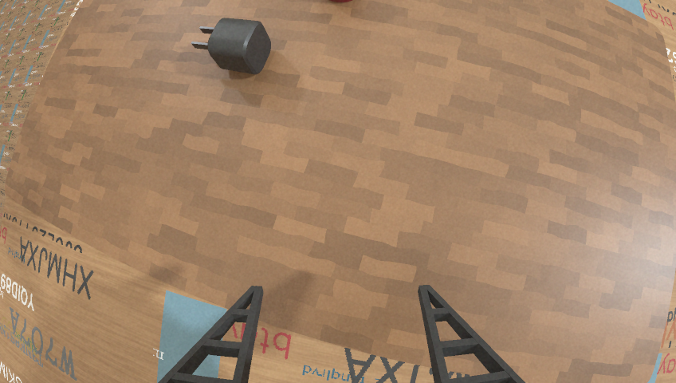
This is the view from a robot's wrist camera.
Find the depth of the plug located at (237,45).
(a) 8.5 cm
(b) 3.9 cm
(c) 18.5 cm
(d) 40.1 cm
c
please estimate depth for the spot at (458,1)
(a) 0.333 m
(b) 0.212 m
b
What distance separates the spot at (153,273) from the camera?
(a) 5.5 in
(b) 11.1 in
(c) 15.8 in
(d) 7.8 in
d
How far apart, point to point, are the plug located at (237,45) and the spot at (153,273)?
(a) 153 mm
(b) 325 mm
a
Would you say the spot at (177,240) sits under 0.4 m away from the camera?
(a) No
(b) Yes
b
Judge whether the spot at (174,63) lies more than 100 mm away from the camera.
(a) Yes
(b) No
a
